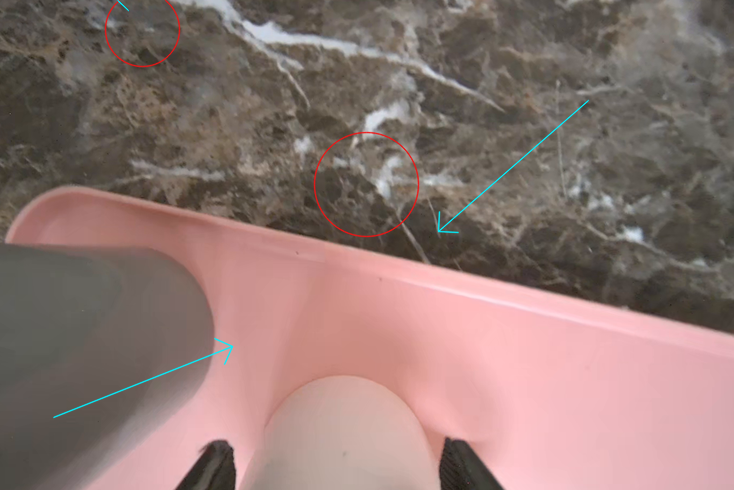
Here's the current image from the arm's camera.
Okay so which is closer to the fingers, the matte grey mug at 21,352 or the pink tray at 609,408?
The matte grey mug
